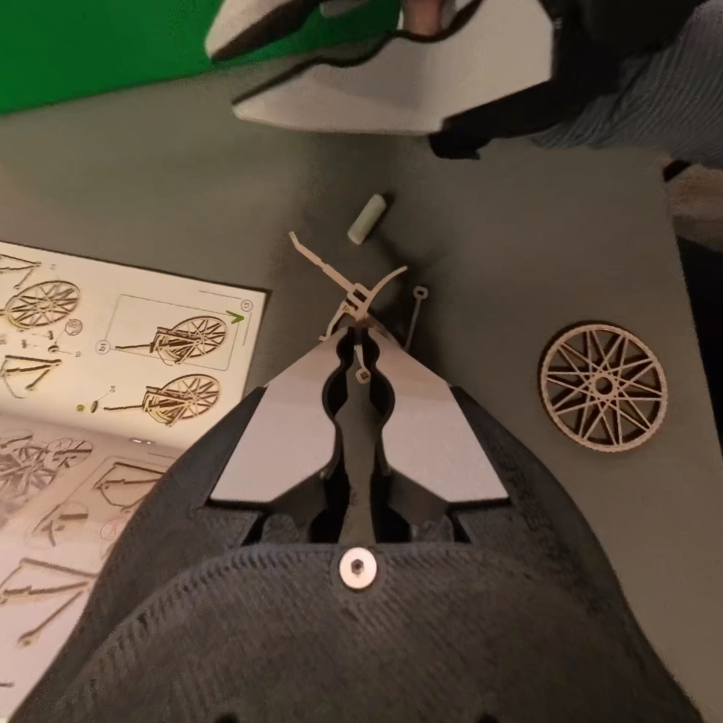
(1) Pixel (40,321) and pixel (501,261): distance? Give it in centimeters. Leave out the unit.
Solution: 25.0
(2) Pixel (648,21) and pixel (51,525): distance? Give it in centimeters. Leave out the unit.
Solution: 27.4
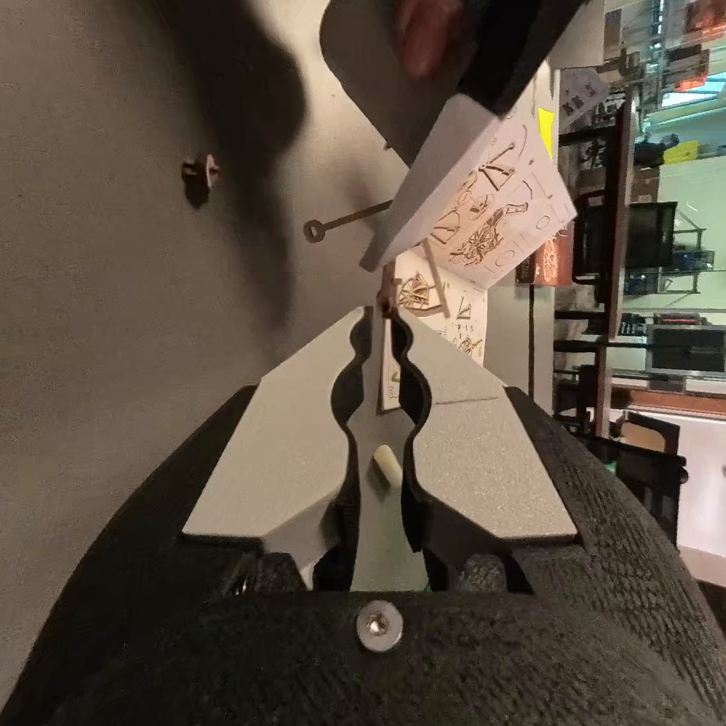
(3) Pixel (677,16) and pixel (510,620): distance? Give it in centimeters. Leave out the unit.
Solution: 633.5
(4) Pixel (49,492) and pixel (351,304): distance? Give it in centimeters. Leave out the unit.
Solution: 12.2
